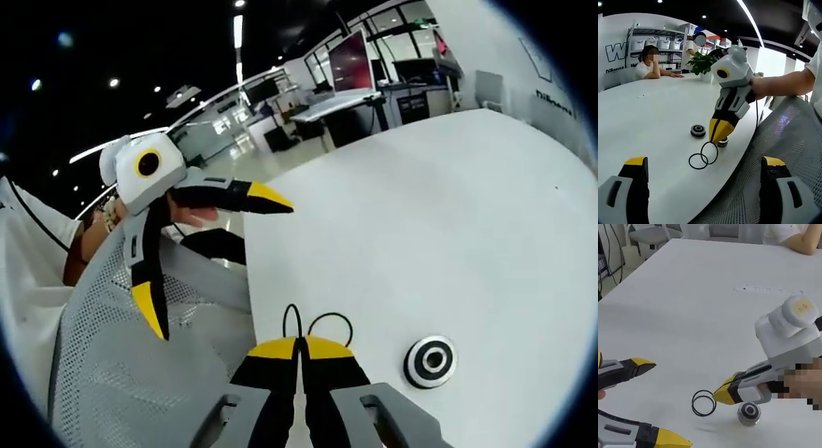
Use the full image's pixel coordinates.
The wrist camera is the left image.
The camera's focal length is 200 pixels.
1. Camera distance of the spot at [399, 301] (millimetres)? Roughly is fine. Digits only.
162
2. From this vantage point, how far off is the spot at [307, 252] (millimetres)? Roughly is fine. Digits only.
256
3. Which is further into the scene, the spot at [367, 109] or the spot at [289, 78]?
spot at [289, 78]
